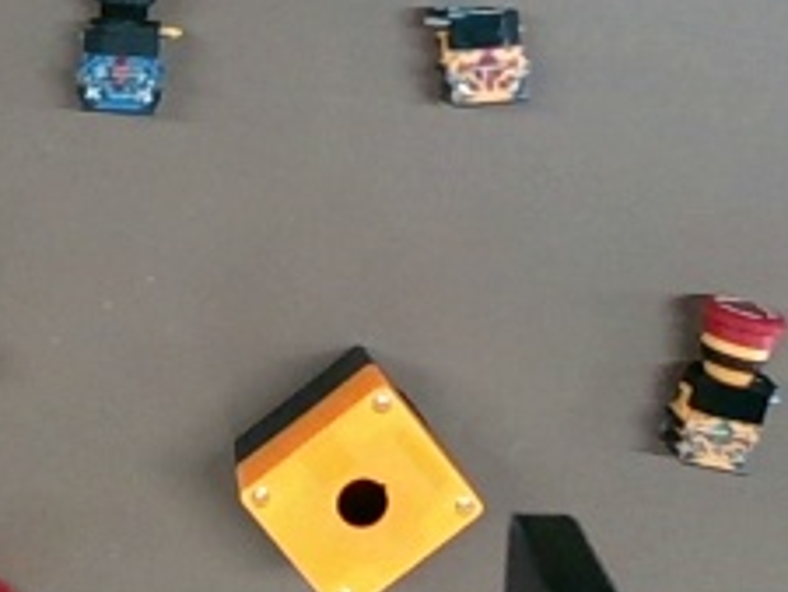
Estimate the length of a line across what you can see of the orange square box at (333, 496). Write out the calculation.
Real span ~ 7.9 cm
Edges: (275, 541), (425, 426)
Span in pixels = sqrt((425 - 275)**2 + (541 - 426)**2) = 189 px
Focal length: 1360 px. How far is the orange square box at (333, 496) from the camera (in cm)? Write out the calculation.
Distance = focal length * real span / span in pixels = 1360 * 7.9 / 189 = 56.8 cm
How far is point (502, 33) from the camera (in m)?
0.585
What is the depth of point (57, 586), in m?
0.629
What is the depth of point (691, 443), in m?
0.611
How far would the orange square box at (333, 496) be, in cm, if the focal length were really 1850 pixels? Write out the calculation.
Distance = focal length * real span / span in pixels = 1850 * 7.9 / 189 = 77.3 cm
